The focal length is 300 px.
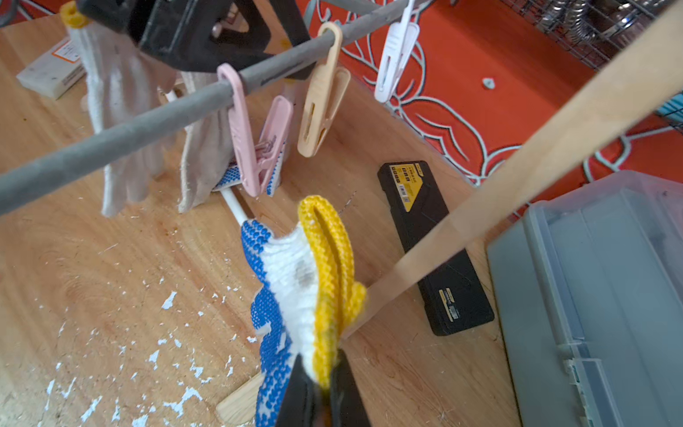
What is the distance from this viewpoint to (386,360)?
37.9 cm

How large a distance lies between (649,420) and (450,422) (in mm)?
177

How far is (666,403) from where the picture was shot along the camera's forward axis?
11.35 inches

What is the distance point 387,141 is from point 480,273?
0.845ft

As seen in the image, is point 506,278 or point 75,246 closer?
point 75,246

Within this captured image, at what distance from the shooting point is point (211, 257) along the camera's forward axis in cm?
36.2

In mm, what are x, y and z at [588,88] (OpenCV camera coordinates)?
(55, -26, 70)

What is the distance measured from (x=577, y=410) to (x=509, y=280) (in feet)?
0.48

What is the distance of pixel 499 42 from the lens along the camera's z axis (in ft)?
1.46

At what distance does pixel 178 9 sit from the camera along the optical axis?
113 millimetres

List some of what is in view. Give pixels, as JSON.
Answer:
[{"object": "blue-dotted glove", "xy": [272, 306]}, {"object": "slanted wooden post", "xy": [548, 147]}]

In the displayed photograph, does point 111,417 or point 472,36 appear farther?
point 472,36

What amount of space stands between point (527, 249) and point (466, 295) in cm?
9.6

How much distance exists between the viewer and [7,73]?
37.3 centimetres

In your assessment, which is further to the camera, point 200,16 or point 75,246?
point 75,246

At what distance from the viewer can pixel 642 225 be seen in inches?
12.70

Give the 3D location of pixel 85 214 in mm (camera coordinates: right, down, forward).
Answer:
(-310, 2, 335)

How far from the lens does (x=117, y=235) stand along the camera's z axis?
0.34m
